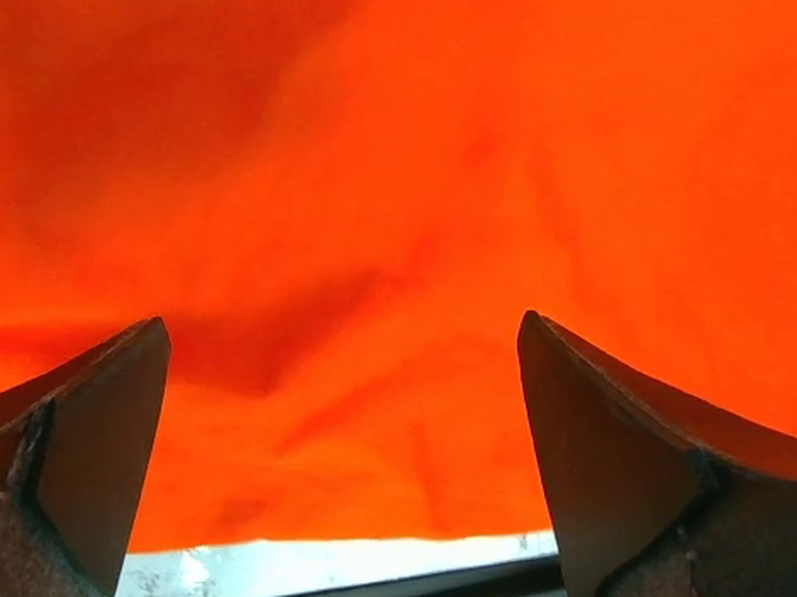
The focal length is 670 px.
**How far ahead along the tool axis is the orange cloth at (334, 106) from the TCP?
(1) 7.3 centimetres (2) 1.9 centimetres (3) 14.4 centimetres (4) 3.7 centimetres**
1

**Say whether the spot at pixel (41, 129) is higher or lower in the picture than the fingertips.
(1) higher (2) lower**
1

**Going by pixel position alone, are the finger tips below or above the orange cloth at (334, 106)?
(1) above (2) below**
2

